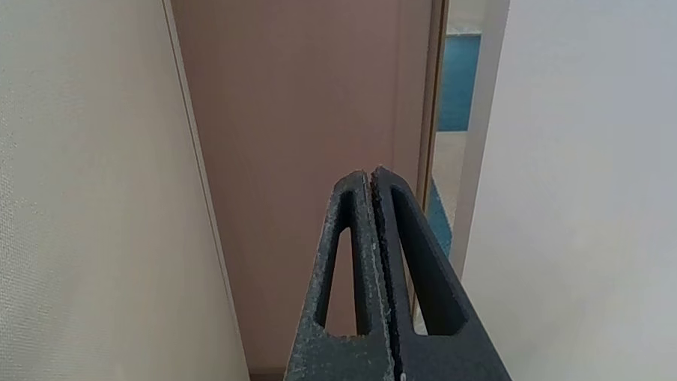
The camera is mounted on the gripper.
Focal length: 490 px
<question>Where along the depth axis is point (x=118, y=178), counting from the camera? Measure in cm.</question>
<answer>Approximately 36.0 centimeters.</answer>
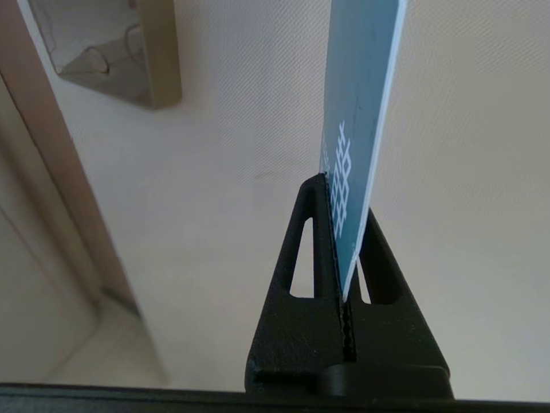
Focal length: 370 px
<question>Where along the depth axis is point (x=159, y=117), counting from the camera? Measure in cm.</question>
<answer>Approximately 21.9 centimeters.</answer>
